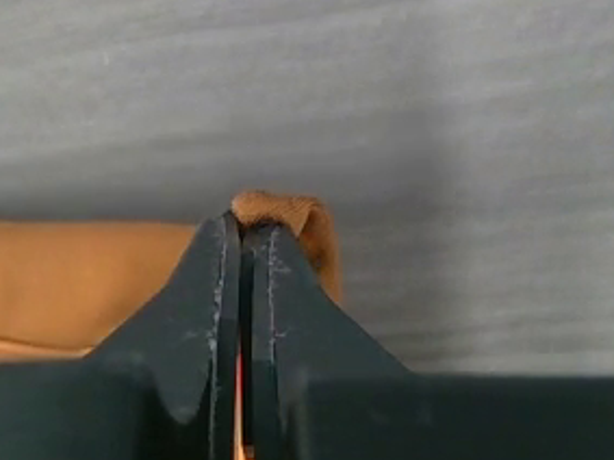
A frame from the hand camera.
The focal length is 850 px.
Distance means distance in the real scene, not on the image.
> I'm wondering how far pixel <359, 400> is from pixel <506, 79>. Roughly is fine.
~23 cm
> I'm wondering how far pixel <185, 376> is from pixel <400, 42>. Roughly is fine.
~20 cm
> I'm wondering how far pixel <113, 270> is from pixel <549, 170>. Roughly is fine.
~13 cm
> Which sits in front relative to the camera, pixel <599, 244> or pixel <359, 400>?
Should be pixel <359, 400>.
> Which of pixel <549, 170> and pixel <185, 376> is the camera farther from?
Pixel <549, 170> is further away.
> What distance separates pixel <113, 270> from the camera? Roughly is fine.
Approximately 26 cm.
> Is pixel <400, 42> more distant from the camera than 10 cm? (yes/no)
Yes
